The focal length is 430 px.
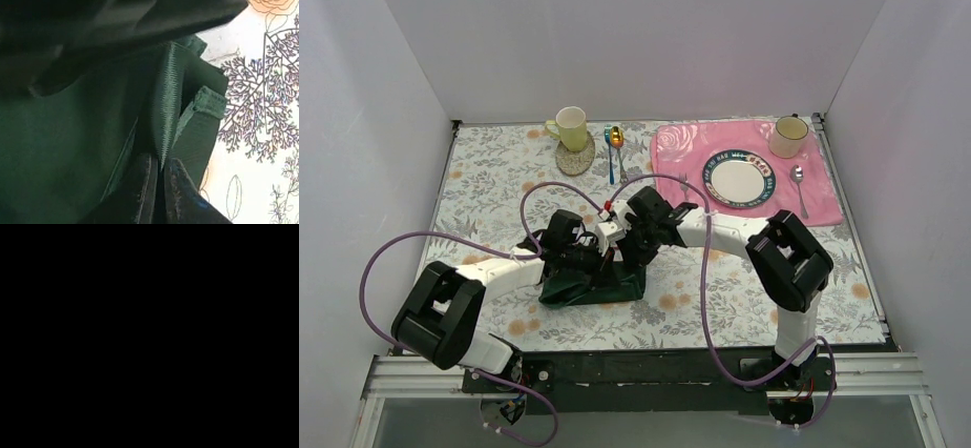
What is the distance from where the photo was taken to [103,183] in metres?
0.171

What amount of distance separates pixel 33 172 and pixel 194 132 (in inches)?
2.54

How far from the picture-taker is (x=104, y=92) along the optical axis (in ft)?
0.568

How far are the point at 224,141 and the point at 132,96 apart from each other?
5.3cm

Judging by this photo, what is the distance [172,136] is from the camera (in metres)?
0.137

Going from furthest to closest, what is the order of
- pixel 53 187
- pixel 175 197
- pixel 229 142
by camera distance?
pixel 229 142, pixel 53 187, pixel 175 197

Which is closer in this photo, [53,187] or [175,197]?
[175,197]

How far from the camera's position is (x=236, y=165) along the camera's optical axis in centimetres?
20.4

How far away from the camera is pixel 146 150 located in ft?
0.474

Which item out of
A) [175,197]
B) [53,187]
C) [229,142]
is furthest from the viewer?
[229,142]

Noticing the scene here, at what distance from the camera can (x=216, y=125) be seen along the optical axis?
19.0cm

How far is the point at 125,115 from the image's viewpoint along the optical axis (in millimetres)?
175

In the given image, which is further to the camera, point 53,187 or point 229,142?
point 229,142

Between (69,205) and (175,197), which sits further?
(69,205)

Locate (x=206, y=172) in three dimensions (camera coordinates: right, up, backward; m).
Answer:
(0.026, -0.028, -0.197)

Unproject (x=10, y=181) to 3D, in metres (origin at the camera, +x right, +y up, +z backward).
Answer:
(-0.051, -0.025, -0.160)

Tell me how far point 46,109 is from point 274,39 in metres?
0.117

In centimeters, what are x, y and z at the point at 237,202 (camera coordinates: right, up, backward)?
(4.2, -4.3, -20.3)

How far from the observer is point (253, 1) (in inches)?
8.24

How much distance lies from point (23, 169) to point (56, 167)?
12mm

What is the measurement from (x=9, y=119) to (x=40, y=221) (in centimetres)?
4.0

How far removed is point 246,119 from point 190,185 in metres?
0.101

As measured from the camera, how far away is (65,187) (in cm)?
16.7
